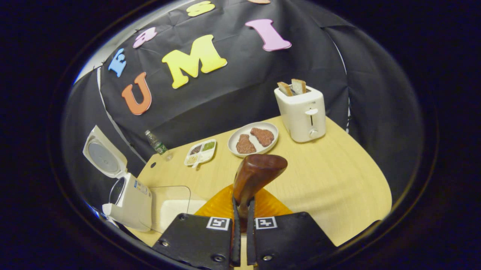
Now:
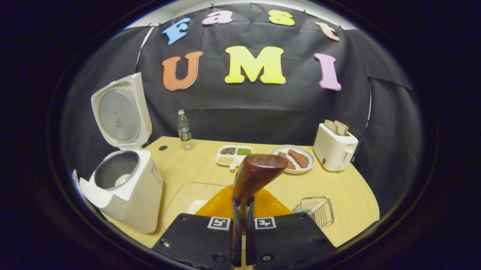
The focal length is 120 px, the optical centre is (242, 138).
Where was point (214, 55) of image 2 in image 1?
[155, 70]
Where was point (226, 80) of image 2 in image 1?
[174, 86]
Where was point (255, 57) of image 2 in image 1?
[189, 53]
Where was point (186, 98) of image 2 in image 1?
[153, 116]
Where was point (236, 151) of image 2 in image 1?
[202, 147]
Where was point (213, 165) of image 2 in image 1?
[185, 168]
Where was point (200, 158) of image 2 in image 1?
[176, 164]
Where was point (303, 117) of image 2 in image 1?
[261, 89]
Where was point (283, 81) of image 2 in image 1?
[224, 62]
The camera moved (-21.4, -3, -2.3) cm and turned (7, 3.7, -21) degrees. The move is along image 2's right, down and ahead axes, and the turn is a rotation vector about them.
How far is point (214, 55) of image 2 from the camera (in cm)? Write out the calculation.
Same point in image 1: (155, 70)
Lens distortion: too large to triangulate
Depth by eye: about 55.2 cm
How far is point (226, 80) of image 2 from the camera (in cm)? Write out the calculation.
Same point in image 1: (174, 86)
Lens distortion: too large to triangulate
Depth by eye: about 61.5 cm
